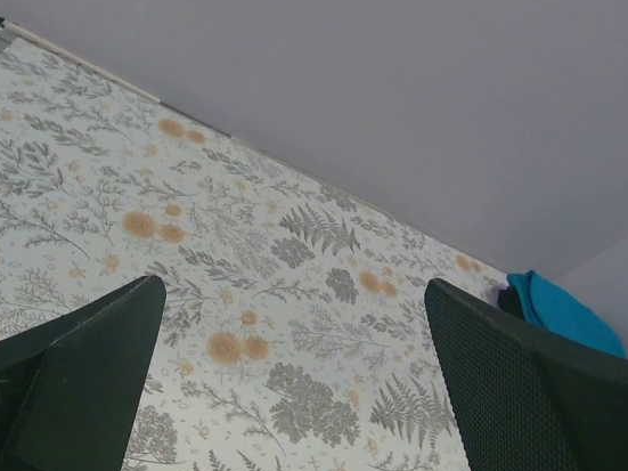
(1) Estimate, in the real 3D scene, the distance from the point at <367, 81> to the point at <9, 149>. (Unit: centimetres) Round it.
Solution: 50 cm.
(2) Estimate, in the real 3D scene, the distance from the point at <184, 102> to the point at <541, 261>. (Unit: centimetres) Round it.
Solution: 83 cm.
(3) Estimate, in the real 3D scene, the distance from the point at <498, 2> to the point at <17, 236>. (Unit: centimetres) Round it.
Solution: 66 cm.
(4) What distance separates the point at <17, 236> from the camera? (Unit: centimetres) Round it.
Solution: 44 cm.
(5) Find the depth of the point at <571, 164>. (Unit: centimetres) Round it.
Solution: 81 cm.
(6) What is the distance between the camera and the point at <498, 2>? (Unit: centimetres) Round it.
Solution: 61 cm.
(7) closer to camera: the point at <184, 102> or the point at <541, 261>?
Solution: The point at <184, 102>.
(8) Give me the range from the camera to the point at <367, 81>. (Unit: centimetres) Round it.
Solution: 70 cm.
